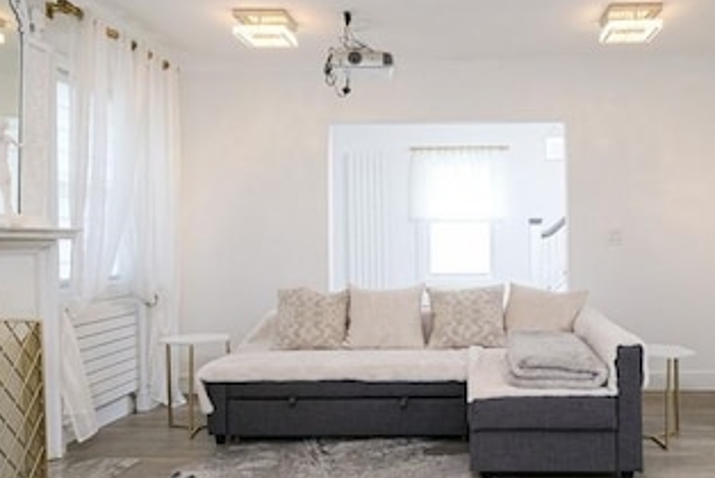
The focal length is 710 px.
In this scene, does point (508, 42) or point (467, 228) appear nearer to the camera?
point (508, 42)

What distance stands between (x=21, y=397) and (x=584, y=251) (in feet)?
12.9

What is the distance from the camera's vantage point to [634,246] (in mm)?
5432

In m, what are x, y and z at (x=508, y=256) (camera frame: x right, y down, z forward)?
(1.68, 0.19, 7.71)

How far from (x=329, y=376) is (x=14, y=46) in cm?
241

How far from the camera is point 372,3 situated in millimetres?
4312

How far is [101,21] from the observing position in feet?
15.0

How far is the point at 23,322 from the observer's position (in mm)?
3435

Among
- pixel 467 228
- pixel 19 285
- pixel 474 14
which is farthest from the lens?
pixel 467 228

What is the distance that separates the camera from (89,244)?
4.49 m

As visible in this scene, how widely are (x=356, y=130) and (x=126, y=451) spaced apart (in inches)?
175

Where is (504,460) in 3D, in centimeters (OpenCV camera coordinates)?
(74, 110, 348)

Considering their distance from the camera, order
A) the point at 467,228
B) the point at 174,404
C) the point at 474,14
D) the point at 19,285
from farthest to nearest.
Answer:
the point at 467,228 > the point at 174,404 > the point at 474,14 > the point at 19,285

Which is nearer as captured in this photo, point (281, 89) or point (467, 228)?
point (281, 89)

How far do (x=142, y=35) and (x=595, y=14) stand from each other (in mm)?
3066

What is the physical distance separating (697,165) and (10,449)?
492 centimetres

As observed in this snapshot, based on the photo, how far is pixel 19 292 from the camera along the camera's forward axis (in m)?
3.78

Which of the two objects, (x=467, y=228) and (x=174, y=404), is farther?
(x=467, y=228)

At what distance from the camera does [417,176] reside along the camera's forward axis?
7.64 meters

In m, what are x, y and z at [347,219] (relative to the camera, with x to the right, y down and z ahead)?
(-0.08, -0.21, 7.83)

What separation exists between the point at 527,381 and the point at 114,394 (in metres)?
2.80

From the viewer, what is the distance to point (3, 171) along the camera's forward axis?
3.66 m

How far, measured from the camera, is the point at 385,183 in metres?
7.77
